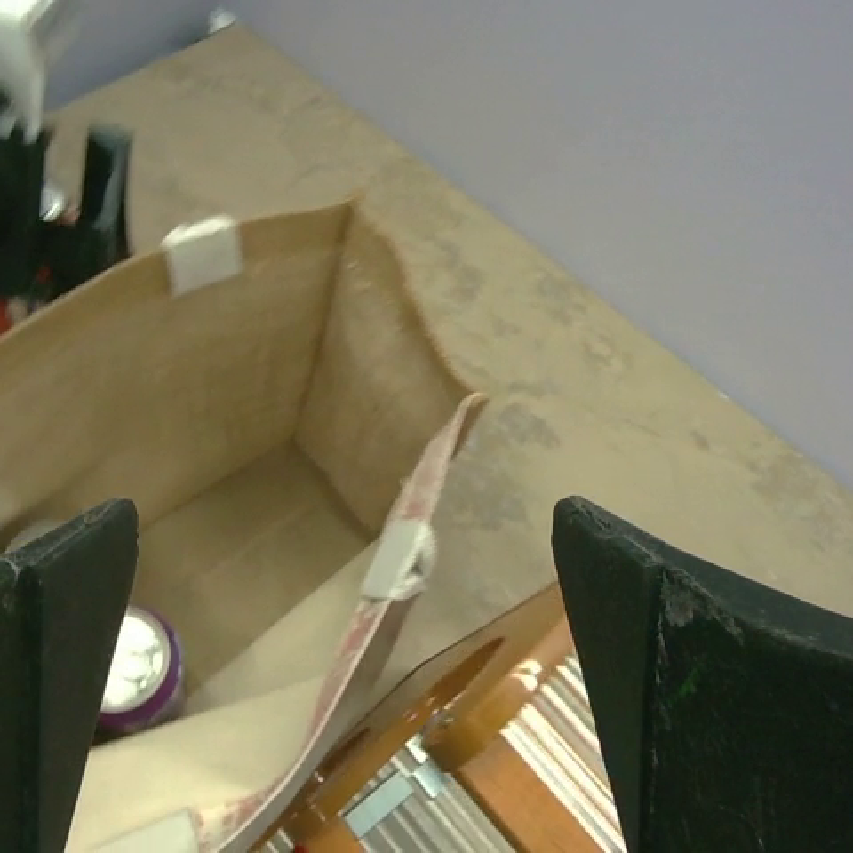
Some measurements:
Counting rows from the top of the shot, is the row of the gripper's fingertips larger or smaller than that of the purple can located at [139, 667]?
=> smaller
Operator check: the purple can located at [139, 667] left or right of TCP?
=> left
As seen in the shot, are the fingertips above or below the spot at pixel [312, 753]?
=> above
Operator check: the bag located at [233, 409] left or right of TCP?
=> left
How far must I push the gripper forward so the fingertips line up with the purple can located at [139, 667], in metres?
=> 0.058 m
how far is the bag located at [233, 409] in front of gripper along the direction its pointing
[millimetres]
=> 231 mm
